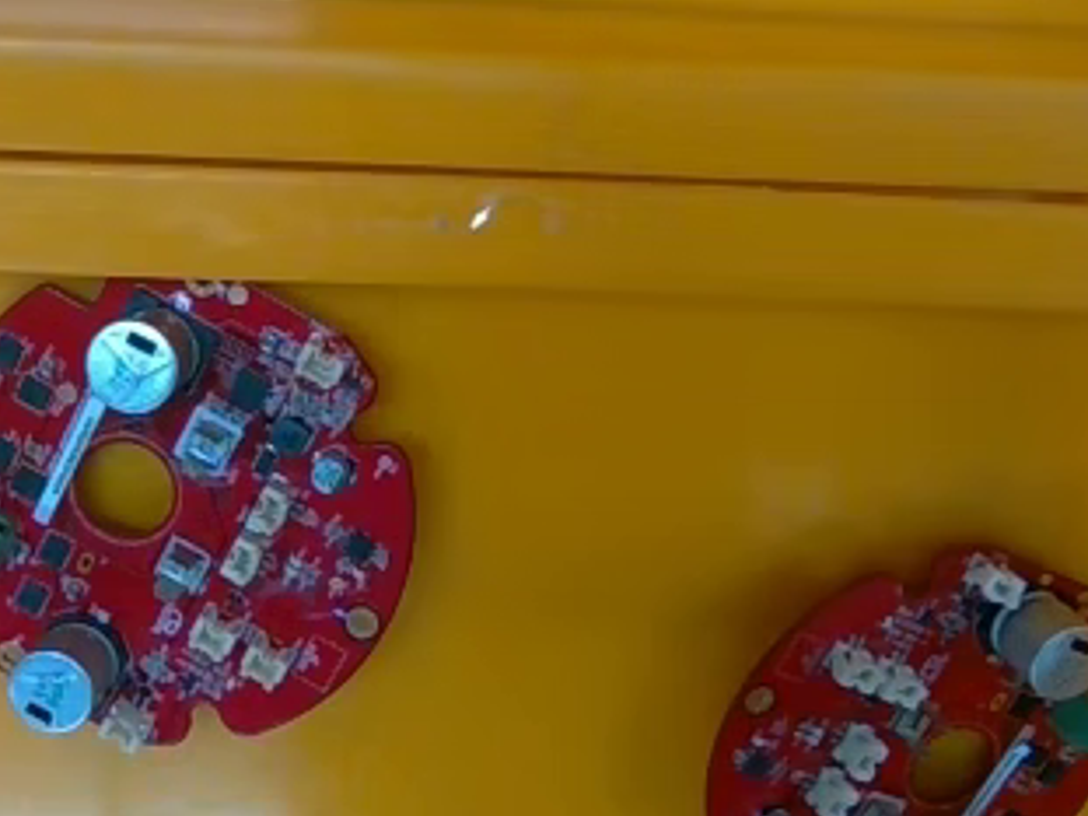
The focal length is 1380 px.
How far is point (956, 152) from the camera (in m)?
0.18
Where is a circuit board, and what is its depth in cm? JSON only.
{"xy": [274, 555], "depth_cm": 25.4}
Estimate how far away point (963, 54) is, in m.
0.21
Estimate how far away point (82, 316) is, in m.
0.25
